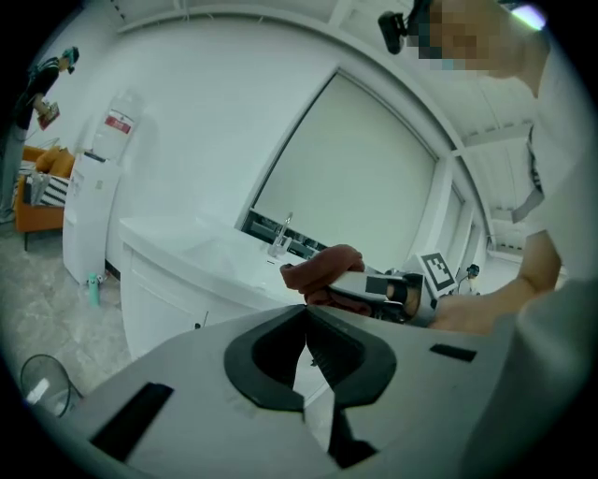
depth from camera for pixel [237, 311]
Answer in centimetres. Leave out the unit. 34.9
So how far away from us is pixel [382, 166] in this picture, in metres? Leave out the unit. 1.060
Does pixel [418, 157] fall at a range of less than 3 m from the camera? yes
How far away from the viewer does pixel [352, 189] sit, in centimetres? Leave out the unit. 102.9
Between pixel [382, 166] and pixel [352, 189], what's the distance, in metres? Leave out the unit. 0.403
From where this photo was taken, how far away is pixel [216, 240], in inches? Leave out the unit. 24.1
